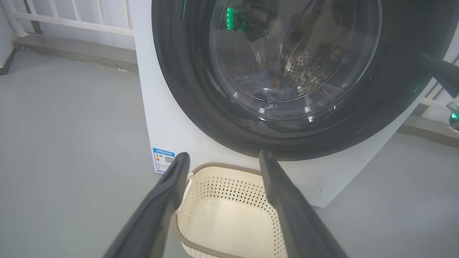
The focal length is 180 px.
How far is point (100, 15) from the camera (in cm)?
90.9
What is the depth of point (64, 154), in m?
0.542
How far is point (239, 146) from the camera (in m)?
0.389
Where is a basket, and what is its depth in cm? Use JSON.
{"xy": [225, 220], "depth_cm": 48.6}
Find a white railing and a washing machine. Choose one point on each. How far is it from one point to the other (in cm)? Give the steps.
White railing: at (67, 22), depth ~ 94.0 cm
Washing machine: at (242, 99), depth ~ 37.8 cm
Gap across the image ~ 108.1 cm
Depth gap = 94.0 - 37.8 = 56.2 cm
Distance = sqrt(gap across the image**2 + depth gap**2) = sqrt(108.1**2 + 56.2**2) = 121.8 cm
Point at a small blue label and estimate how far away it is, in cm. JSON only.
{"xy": [163, 156], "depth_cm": 49.8}
